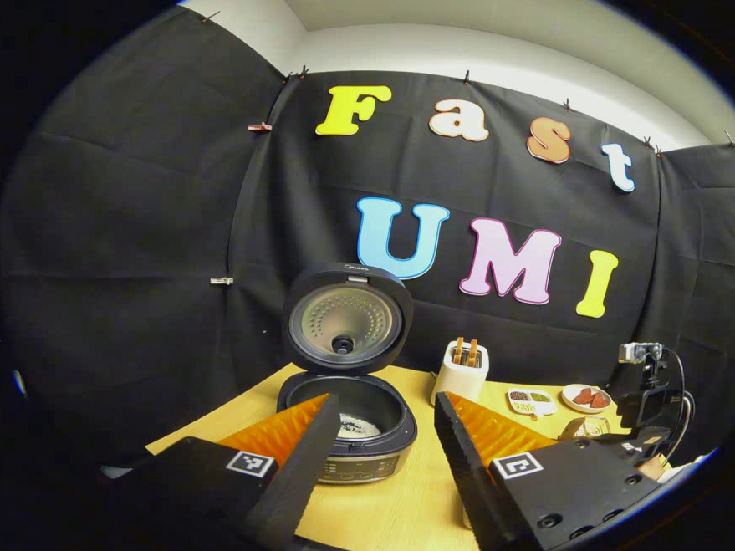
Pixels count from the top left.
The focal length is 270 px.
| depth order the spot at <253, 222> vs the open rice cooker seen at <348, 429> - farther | the spot at <253, 222> |
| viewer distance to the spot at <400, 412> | 398 millimetres |
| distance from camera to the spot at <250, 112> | 897 millimetres |
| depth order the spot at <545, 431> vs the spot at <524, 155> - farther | the spot at <524, 155> |
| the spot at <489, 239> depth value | 874 millimetres |
